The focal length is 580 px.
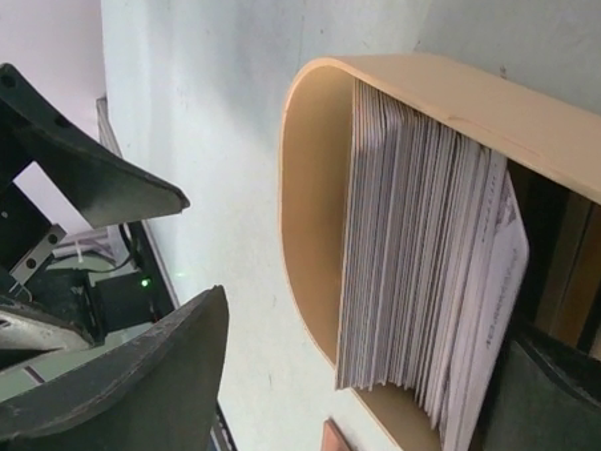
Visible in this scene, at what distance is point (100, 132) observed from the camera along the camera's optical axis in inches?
33.98

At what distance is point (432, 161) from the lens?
0.14 metres

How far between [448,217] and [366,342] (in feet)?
0.17

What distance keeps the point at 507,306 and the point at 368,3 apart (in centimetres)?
14.0

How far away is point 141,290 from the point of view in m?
0.67

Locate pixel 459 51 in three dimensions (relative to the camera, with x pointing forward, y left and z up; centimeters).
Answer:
(17.1, -4.8, 5.3)

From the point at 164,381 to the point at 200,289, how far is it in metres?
0.44

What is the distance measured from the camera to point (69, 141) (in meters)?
0.32

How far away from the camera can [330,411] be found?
12.43 inches

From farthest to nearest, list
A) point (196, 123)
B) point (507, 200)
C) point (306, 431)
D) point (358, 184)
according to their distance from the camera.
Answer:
point (196, 123) > point (306, 431) > point (358, 184) > point (507, 200)

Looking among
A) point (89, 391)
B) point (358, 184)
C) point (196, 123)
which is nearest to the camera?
point (89, 391)

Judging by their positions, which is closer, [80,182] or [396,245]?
[396,245]

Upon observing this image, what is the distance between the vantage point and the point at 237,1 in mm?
319

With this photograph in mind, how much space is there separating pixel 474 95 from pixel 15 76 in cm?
27.0

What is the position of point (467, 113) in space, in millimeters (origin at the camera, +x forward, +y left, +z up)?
(120, -36, 24)

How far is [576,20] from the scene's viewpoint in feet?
0.44

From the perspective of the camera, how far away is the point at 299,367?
0.34m

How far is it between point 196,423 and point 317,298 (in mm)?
95

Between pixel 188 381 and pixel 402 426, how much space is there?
0.266ft

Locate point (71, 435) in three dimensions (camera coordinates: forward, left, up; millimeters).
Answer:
(66, 26, -24)

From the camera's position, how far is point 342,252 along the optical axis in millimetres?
207

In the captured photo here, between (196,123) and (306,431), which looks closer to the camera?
(306,431)

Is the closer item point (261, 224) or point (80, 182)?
point (80, 182)
